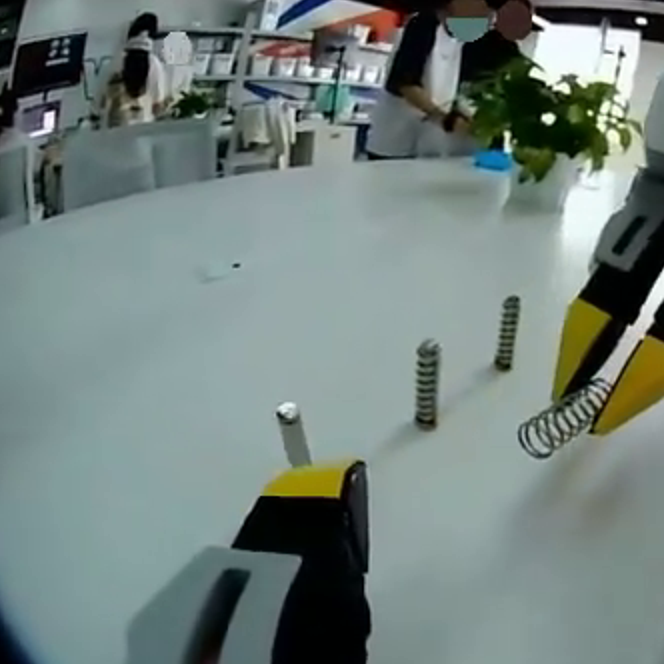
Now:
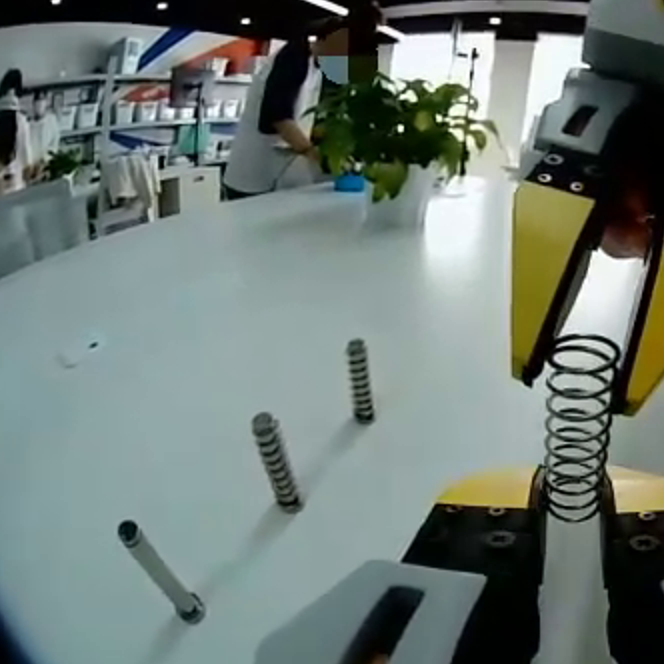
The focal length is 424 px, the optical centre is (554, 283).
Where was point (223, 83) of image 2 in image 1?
[364, 49]
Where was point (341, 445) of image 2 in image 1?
[479, 384]
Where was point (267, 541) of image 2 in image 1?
[398, 449]
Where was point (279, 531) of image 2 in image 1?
[410, 443]
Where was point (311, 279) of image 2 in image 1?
[455, 242]
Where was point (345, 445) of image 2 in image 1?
[482, 385]
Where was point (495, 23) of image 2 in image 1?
[640, 23]
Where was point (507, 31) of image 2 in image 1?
[652, 32]
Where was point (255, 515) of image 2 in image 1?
[391, 425]
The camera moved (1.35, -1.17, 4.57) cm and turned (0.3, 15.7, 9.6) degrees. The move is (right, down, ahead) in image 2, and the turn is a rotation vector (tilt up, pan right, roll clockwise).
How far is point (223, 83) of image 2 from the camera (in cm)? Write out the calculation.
In image 1: (364, 49)
Lens distortion: too large to triangulate
Depth: about 324.8 cm
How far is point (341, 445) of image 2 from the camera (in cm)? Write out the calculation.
In image 1: (479, 384)
Lens distortion: too large to triangulate
Depth: about 22.9 cm
